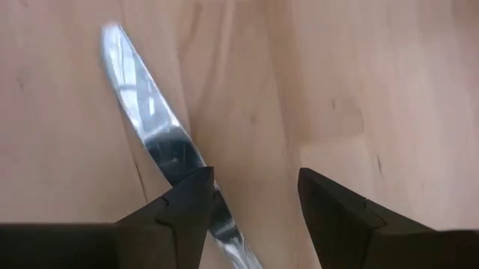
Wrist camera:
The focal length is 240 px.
Which way is the silver table knife from the fingertips, left or right, and how far? [centimetres] Reply in plain English.
=> The TCP must translate sideways to align with the silver table knife, by 4.2 cm to the left.
Forward distance along the gripper's pointing direction, fingertips to the silver table knife? [centimetres] Reply in plain English.
=> The silver table knife lies ahead of the gripper tips, along the gripper axis, by 0.9 cm.
To aim at the silver table knife, must I shift up or down in what my camera sees? Reply in plain English.
=> In the wrist camera frame, the gripper points at the silver table knife by going up.
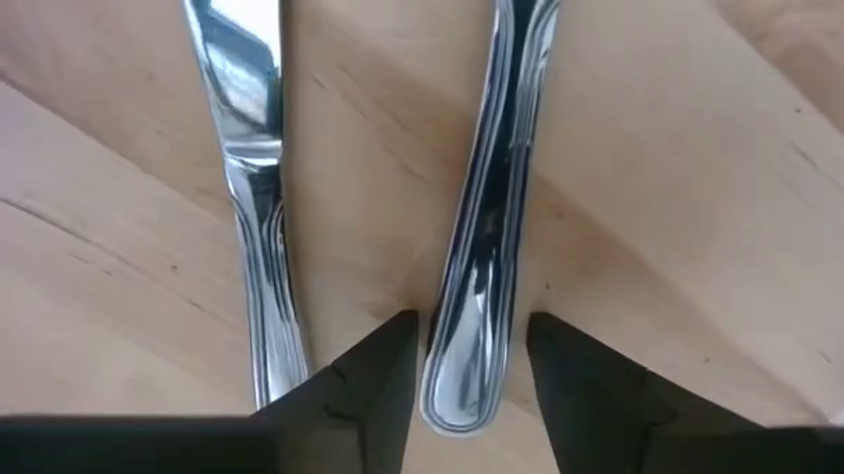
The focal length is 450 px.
Which way is the silver table knife at (232, 25) from the fingertips, left or right, and how far? [centimetres] Reply in plain English.
=> The TCP must translate sideways to align with the silver table knife at (232, 25), by 4.7 cm to the left.
To aim at the silver table knife at (232, 25), must I shift up or down in what my camera sees? Reply in plain English.
=> In the wrist camera frame, the gripper points at the silver table knife at (232, 25) by going up.
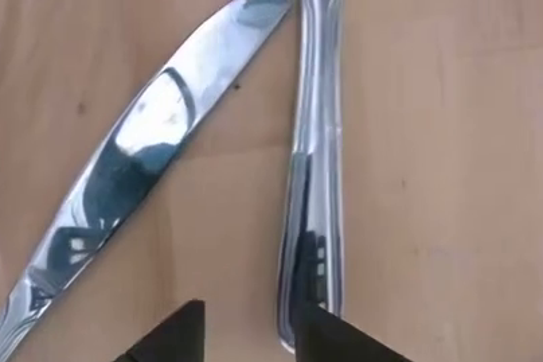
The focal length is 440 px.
Which way is the silver knife at (167, 112) from the fingertips, left or right, and how far? [centimetres] Reply in plain English.
=> The TCP must translate sideways to align with the silver knife at (167, 112), by 2.4 cm to the left.
To aim at the silver knife at (167, 112), must I shift up or down in what my camera sees? Reply in plain English.
=> In the wrist camera frame, the gripper points at the silver knife at (167, 112) by going up.
